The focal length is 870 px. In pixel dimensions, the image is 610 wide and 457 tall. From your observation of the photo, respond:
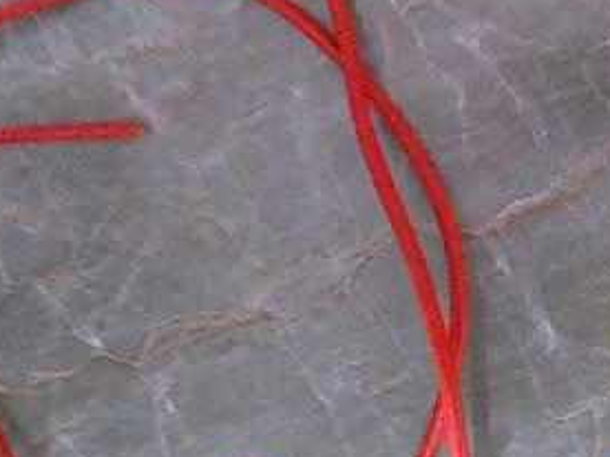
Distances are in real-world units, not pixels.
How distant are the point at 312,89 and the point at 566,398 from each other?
0.073 meters

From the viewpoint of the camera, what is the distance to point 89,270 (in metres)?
0.179

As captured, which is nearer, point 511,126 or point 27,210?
point 511,126

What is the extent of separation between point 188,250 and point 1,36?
5.6cm

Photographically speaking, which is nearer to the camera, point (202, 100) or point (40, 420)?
point (202, 100)

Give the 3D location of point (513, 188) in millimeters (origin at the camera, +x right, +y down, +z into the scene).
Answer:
(37, -7, 152)

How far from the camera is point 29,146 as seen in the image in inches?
7.04

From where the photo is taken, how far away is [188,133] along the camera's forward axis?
0.553 feet

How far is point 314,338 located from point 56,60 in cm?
7.3

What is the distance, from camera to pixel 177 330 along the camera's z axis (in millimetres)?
176

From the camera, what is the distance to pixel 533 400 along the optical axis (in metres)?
0.156

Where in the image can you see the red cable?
(443, 352)

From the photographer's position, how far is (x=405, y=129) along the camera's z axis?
0.154 m

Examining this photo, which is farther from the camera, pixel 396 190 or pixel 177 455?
pixel 177 455

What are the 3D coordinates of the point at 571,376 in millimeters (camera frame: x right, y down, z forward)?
(48, 27, 154)

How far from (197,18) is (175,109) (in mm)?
18

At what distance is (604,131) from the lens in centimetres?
14.5

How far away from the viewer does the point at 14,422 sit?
0.623 feet
